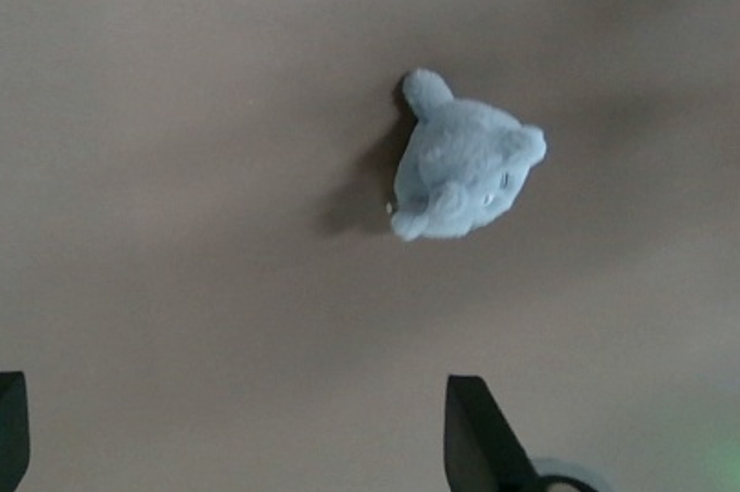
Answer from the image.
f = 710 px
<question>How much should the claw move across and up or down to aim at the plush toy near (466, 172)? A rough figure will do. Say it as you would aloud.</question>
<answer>twelve centimetres to the right; two centimetres up</answer>
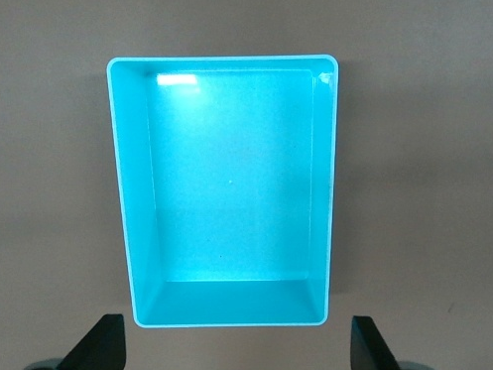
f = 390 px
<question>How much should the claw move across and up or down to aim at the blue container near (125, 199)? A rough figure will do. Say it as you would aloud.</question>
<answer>fifteen centimetres to the left; three centimetres up</answer>
